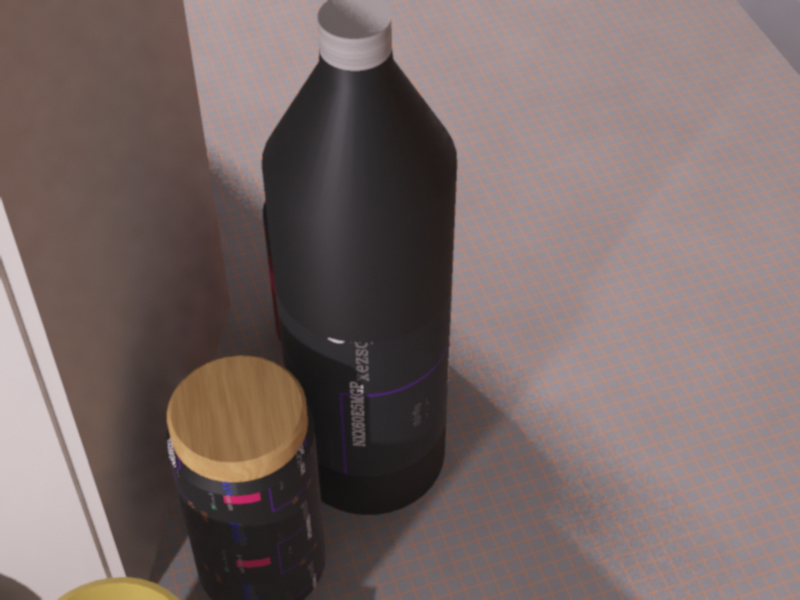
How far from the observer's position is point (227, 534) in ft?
2.046

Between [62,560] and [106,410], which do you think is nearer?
[106,410]

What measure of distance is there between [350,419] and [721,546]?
223 mm

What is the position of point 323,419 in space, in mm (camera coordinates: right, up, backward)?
(-39, -62, -673)

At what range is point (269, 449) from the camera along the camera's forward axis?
1.931ft

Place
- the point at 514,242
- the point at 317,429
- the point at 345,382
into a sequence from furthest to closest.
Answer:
the point at 514,242 → the point at 317,429 → the point at 345,382

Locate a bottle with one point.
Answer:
(365, 262)

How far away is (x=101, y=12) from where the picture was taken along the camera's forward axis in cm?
53.9

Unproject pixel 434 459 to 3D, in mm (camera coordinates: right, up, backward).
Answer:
(19, -89, -727)

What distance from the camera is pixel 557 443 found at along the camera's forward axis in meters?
0.765

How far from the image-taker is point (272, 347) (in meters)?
0.812

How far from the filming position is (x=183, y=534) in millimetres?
725

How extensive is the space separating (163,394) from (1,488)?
0.378 feet

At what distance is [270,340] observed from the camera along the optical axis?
81.5 cm

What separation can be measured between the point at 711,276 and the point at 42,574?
0.454 m

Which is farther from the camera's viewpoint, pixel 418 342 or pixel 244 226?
pixel 244 226

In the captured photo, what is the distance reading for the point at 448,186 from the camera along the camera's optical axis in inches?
22.54

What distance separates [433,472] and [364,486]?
0.151 feet
